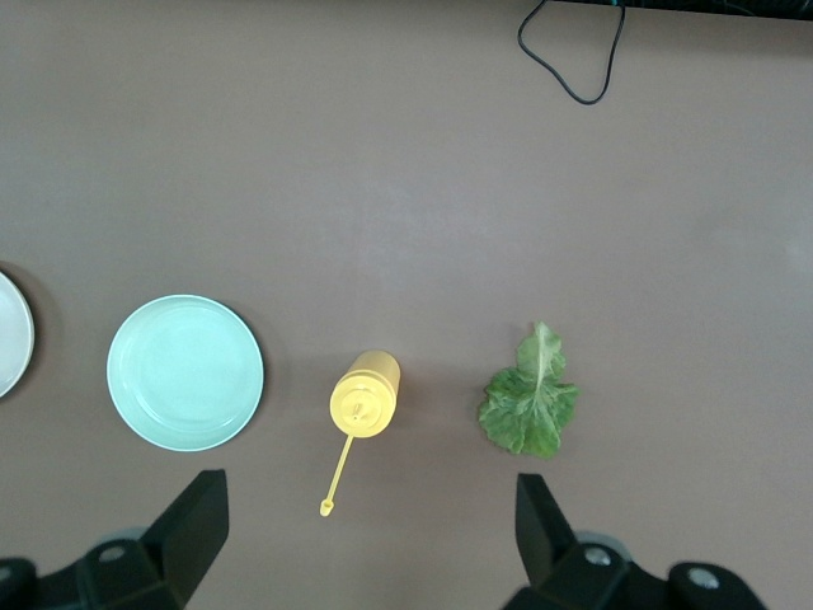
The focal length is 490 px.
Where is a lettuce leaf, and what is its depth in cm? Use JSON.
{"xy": [530, 407], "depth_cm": 61.4}
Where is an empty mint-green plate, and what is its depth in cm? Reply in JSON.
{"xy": [186, 372], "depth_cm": 63.3}
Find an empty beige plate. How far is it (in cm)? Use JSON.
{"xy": [10, 333], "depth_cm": 63.0}
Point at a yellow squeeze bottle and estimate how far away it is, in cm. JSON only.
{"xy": [365, 394], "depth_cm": 46.1}
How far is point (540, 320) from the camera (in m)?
0.625
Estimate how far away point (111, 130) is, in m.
0.627
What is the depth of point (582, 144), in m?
0.613
